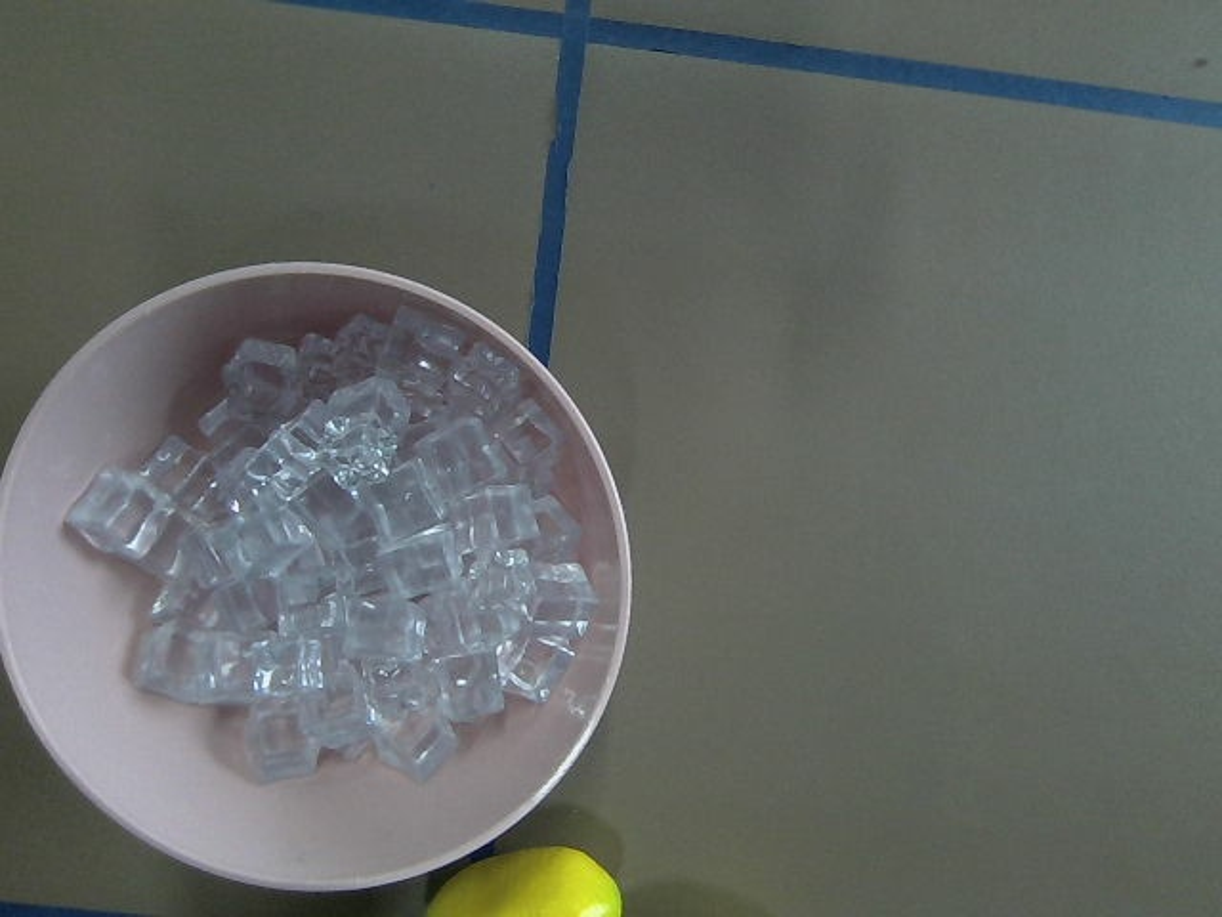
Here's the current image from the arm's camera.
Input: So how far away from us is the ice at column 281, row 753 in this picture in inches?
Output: 13 inches.
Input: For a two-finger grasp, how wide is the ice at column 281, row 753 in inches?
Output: 1 inch.
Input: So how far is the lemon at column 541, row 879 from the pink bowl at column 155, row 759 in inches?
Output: 6 inches.
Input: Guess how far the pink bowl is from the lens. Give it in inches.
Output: 12 inches.
